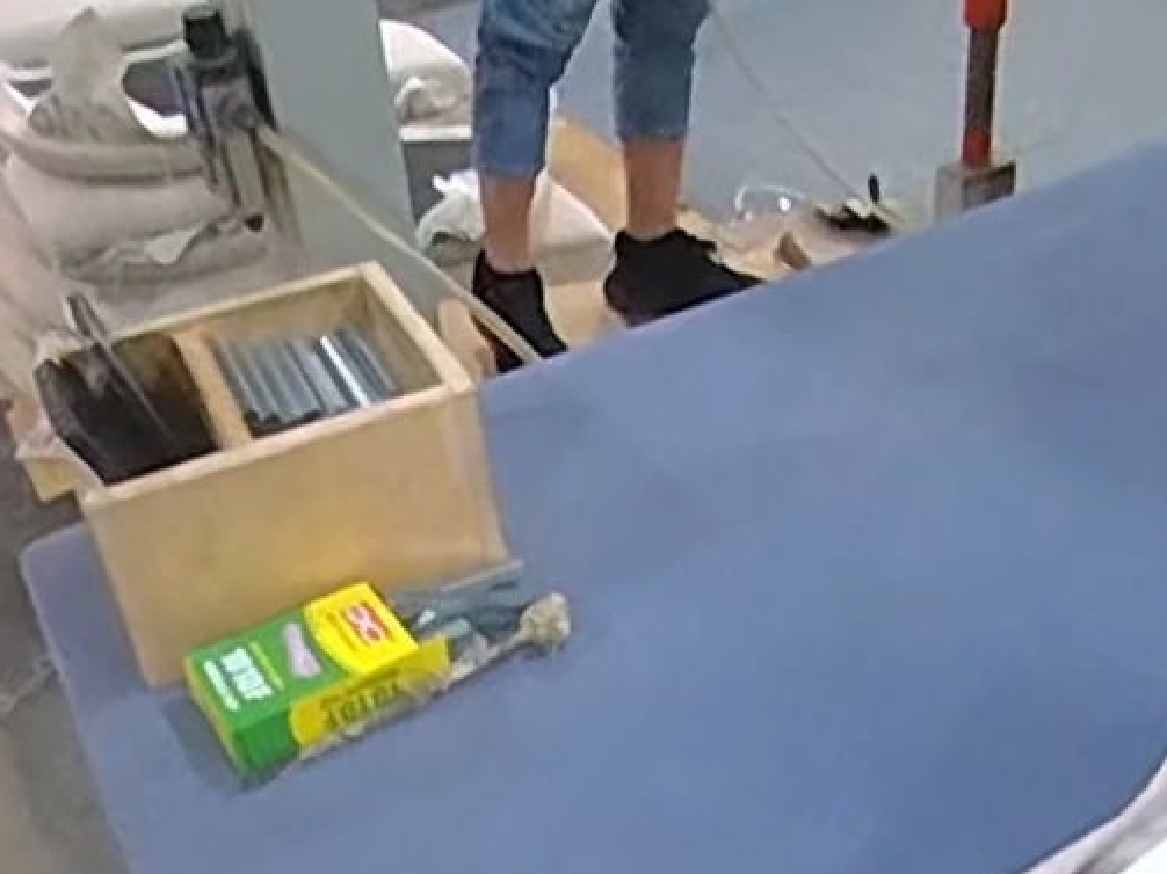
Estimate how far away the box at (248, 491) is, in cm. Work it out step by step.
Endpoints: (85, 522), (475, 381)
True size ≈ 25.0 cm
Size in pixels = √((475 − 85)² + (522 − 381)²) = 415 px
Focal length ≈ 1520 px
Depth = focal length × true size ÷ size in pixels = 1520 × 25.0 ÷ 415 = 91.6 cm
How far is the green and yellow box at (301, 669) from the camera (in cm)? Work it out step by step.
Endpoints: (225, 754), (442, 635)
True size ≈ 13.5 cm
Size in pixels = √((442 − 225)² + (754 − 635)²) = 247 px
Depth = focal length × true size ÷ size in pixels = 1520 × 13.5 ÷ 247 = 83.1 cm
